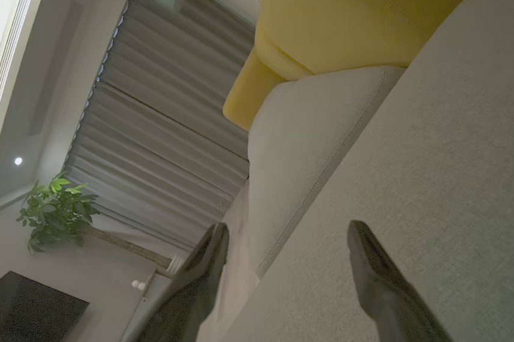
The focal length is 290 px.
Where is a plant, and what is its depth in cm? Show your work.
Pixel: (58, 209)
Endpoints: (37, 252), (71, 186)
Apparent span = √((71 − 37)² + (252 − 186)²) = 74 px
Real span ≈ 73.4 cm
Depth = focal length × real span / apparent span = 290 × 73.4 / 74 = 287.6 cm
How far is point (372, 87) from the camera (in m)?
0.570
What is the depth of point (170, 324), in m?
0.067
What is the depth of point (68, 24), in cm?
278.9
